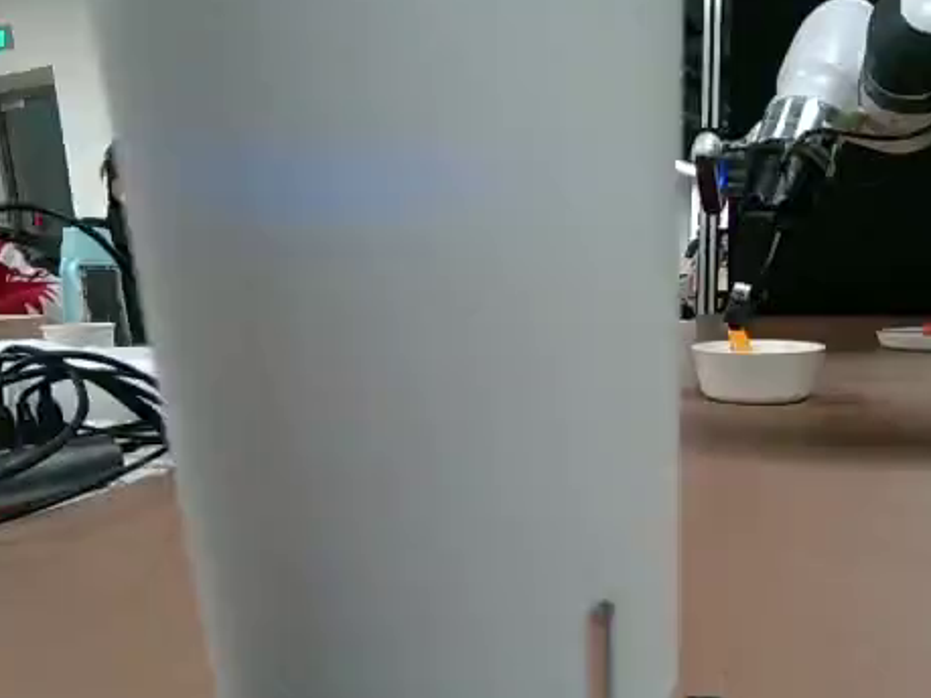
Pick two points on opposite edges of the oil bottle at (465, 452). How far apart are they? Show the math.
Physical size ~ 6.0 cm
Opposite edges: (175, 452), (676, 452)
Apparent size = 676 - 175 = 501 px
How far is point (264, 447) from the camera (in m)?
0.082
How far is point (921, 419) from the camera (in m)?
0.615
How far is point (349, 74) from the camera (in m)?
0.072
